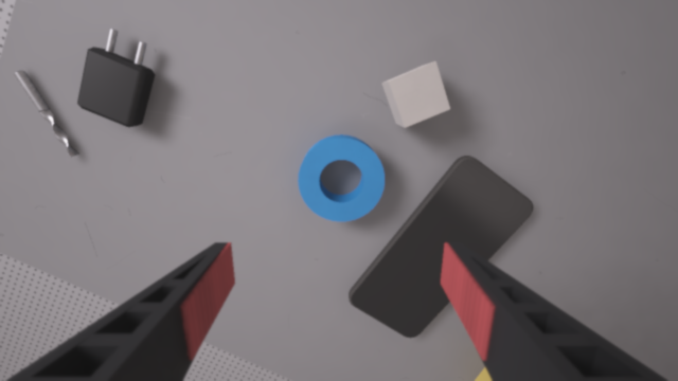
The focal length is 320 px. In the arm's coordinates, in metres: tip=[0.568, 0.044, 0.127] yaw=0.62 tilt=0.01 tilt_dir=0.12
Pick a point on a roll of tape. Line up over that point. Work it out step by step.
Roll of tape: at (348, 201)
Going straight down, the gripper lands at: (336, 171)
Gap right in the picture ≈ 0.008 m
Gap up in the picture ≈ -0.018 m
Picture right, in the arm's axes = (cos(yaw), sin(yaw)) = (cos(0.62), sin(0.62)) = (0.814, 0.581)
Picture up, in the arm's axes = (-sin(yaw), cos(yaw)) = (-0.581, 0.814)
Move = gap right * picture right + gap up * picture up = 0.008 * (0.814, 0.581) + (-0.018) * (-0.581, 0.814) = (0.017, -0.010) m
New position = tip + move = (0.568, 0.044) + (0.017, -0.010) = (0.585, 0.034) m
Length of the move = sqrt(0.017^2 + (-0.010)^2) = 0.01972 m
Lined up to begin with (within 0.02 m)? 0.01972 < 0.02, so yes
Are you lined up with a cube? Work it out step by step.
Cube: at (416, 95)
Going straight down, the gripper lands at: (336, 171)
Gap right in the picture ≈ 0.050 m
Gap up in the picture ≈ 0.056 m
Picture right, in the arm's axes = (cos(yaw), sin(yaw)) = (cos(0.62), sin(0.62)) = (0.814, 0.581)
Picture up, in the arm's axes = (-sin(yaw), cos(yaw)) = (-0.581, 0.814)
Move = gap right * picture right + gap up * picture up = 0.050 * (0.814, 0.581) + 0.056 * (-0.581, 0.814) = (0.008, 0.075) m
New position = tip + move = (0.568, 0.044) + (0.008, 0.075) = (0.576, 0.119) m
Length of the move = sqrt(0.008^2 + 0.075^2) = 0.075 m
Lined up (within 0.02 m)? 0.075 >= 0.02, so no
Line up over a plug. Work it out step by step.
Plug: at (116, 84)
Going straight down, the gripper lands at: (336, 171)
Gap right in the picture ≈ -0.145 m
Gap up in the picture ≈ 0.063 m
Picture right, in the arm's axes = (cos(yaw), sin(yaw)) = (cos(0.62), sin(0.62)) = (0.814, 0.581)
Picture up, in the arm's axes = (-sin(yaw), cos(yaw)) = (-0.581, 0.814)
Move = gap right * picture right + gap up * picture up = -0.145 * (0.814, 0.581) + 0.063 * (-0.581, 0.814) = (-0.155, -0.033) m
New position = tip + move = (0.568, 0.044) + (-0.155, -0.033) = (0.413, 0.011) m
Length of the move = sqrt((-0.155)^2 + (-0.033)^2) = 0.158 m
Lined up to begin with (within 0.02 m)? 0.158 >= 0.02, so no
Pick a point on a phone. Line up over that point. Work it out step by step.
Phone: at (418, 243)
Going straight down, the gripper lands at: (336, 171)
Gap right in the picture ≈ 0.066 m
Gap up in the picture ≈ -0.058 m
Picture right, in the arm's axes = (cos(yaw), sin(yaw)) = (cos(0.62), sin(0.62)) = (0.814, 0.581)
Picture up, in the arm's axes = (-sin(yaw), cos(yaw)) = (-0.581, 0.814)
Move = gap right * picture right + gap up * picture up = 0.066 * (0.814, 0.581) + (-0.058) * (-0.581, 0.814) = (0.087, -0.009) m
New position = tip + move = (0.568, 0.044) + (0.087, -0.009) = (0.655, 0.035) m
Length of the move = sqrt(0.087^2 + (-0.009)^2) = 0.087 m
Lined up to begin with (within 0.02 m)? 0.087 >= 0.02, so no
